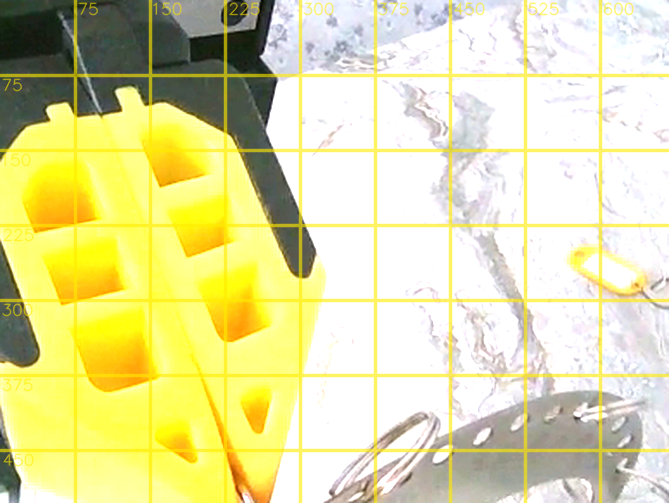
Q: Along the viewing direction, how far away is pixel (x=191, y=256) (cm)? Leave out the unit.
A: 9.6
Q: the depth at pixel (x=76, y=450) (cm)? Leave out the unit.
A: 8.4
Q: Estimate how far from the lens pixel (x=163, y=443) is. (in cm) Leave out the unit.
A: 8.7
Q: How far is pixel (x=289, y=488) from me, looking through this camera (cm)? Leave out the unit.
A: 37.3
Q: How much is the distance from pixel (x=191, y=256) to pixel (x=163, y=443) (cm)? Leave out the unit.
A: 2.7
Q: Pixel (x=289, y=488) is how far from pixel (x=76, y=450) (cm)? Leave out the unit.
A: 30.8
